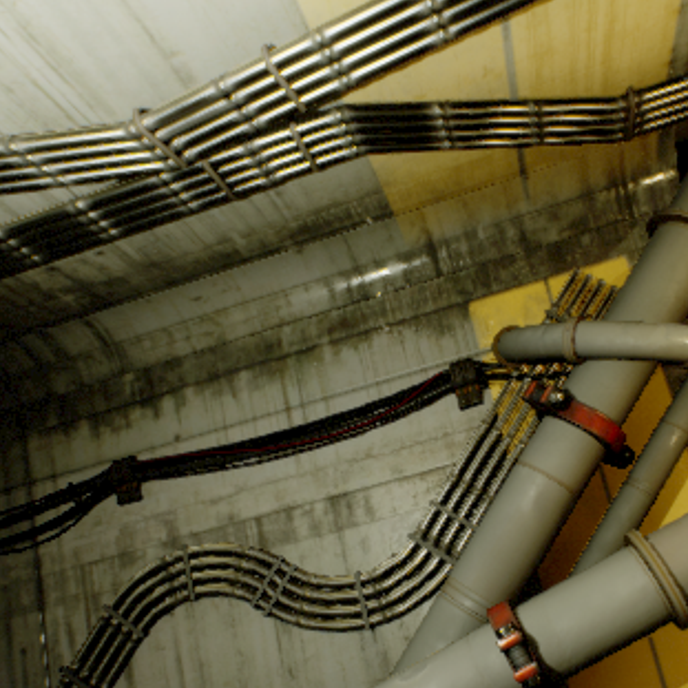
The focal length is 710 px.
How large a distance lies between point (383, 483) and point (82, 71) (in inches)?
128

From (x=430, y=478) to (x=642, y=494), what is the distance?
1640 mm

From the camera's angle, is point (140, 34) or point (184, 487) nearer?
point (140, 34)

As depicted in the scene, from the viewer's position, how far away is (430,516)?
5257 millimetres

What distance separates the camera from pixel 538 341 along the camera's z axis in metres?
4.85

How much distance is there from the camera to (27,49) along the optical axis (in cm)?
413

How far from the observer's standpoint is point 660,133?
5475mm

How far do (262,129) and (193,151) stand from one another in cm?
45

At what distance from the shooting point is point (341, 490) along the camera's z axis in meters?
5.65

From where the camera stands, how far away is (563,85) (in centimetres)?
489

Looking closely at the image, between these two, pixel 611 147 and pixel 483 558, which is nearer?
pixel 483 558

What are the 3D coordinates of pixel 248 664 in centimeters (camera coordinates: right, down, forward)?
(-75, 253, 536)

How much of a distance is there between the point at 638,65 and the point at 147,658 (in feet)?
18.6

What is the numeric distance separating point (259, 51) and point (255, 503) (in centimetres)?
326

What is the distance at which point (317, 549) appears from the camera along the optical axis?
18.1 ft

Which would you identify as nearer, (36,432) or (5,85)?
(5,85)

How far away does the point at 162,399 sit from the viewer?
6.45m

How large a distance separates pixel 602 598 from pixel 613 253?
3006 millimetres

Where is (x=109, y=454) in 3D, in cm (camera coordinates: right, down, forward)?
(-201, 101, 642)

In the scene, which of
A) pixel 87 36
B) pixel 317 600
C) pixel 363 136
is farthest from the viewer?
pixel 317 600

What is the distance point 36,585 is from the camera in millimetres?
6185

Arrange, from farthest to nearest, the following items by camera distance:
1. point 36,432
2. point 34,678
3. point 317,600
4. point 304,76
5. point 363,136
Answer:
point 36,432 → point 34,678 → point 317,600 → point 363,136 → point 304,76

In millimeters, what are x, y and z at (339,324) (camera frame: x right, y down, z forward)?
(-11, -129, 6182)
